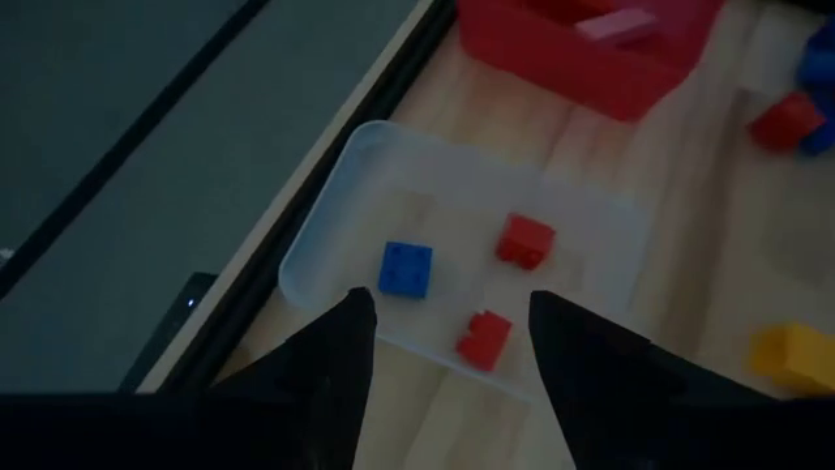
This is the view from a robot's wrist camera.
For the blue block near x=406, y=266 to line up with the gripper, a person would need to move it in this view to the right.
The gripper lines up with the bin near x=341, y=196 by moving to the left.
